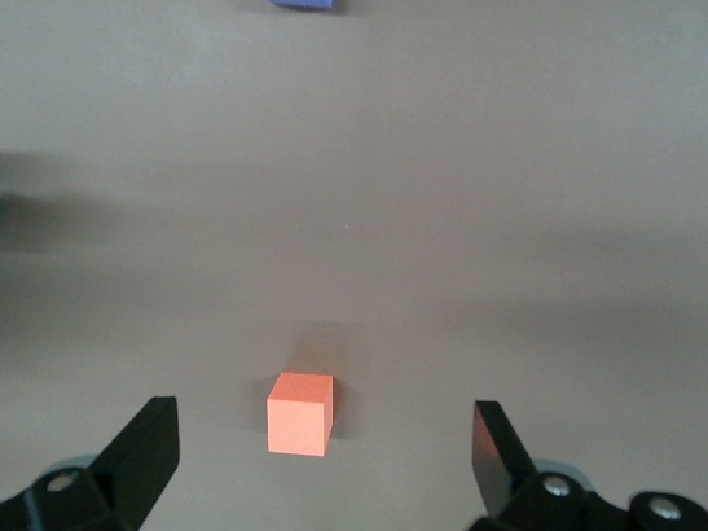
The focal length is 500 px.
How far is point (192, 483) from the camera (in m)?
0.62
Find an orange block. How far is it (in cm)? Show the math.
Pixel: (300, 400)
Edges: (298, 453), (301, 373)
Size in pixels = √((301 − 298)² + (453 − 373)²) = 80 px
True size ≈ 8.3 cm
Distance from the camera = focal length × true size ÷ size in pixels = 500 × 8.3 ÷ 80 = 51.9 cm
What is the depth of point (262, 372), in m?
0.57
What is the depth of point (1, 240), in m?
0.57
